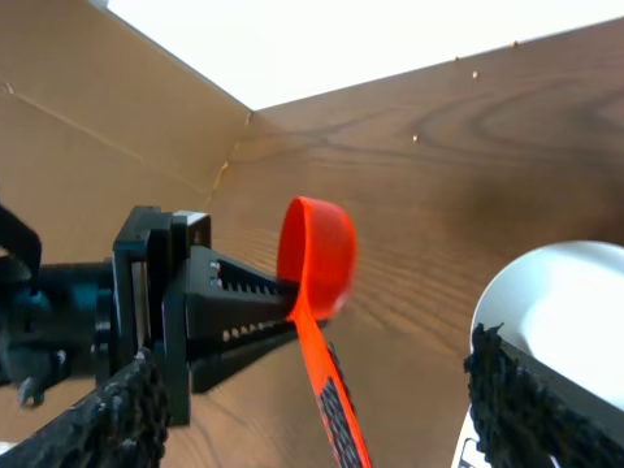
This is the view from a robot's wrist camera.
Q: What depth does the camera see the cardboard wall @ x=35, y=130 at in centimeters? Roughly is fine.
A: That's 72 cm.
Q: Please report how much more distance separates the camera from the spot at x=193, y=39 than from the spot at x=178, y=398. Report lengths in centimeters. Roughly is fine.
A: My estimate is 57 cm.
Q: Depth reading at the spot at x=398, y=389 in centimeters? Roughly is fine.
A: Around 41 cm.
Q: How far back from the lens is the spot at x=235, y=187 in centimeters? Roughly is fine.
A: Around 86 cm.
